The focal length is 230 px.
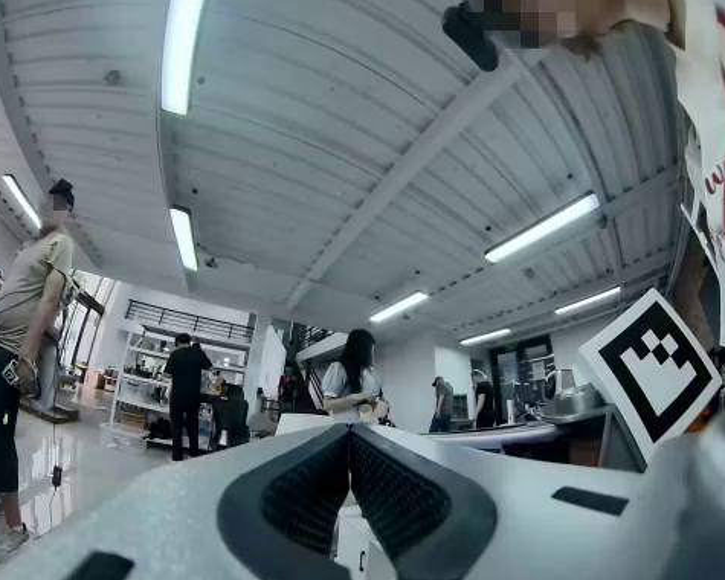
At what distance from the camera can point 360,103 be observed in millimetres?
1467

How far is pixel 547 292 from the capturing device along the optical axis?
3.849m

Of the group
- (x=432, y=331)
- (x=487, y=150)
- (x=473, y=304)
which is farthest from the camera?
(x=432, y=331)

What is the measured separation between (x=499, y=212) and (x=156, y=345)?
546.7 cm

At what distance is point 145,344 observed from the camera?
2.995m

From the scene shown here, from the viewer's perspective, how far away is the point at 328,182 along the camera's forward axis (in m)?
2.109

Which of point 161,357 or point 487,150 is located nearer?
point 487,150

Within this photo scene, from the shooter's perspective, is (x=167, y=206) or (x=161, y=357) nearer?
(x=167, y=206)

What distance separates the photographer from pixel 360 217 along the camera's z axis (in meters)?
2.367

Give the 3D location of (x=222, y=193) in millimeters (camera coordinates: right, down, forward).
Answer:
(-1446, -1048, 2106)

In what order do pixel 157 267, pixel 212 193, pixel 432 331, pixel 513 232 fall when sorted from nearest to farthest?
pixel 212 193 → pixel 513 232 → pixel 157 267 → pixel 432 331

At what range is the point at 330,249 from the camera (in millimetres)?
2876

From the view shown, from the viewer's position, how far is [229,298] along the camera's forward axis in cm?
415.1

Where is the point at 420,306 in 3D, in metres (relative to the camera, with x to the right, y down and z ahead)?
(1.133, 0.304, 4.442)

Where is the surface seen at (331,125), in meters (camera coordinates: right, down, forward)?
(-0.221, -1.295, 1.621)

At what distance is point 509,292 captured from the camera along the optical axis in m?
3.901

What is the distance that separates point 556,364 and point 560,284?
265.6cm

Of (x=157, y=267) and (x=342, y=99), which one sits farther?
(x=157, y=267)

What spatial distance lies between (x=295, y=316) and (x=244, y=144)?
3510mm

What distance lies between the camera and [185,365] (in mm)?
2453

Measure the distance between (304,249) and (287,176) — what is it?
3.740ft

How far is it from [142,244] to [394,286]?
4.082 m

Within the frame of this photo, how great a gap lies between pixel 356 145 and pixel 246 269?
2.583 meters
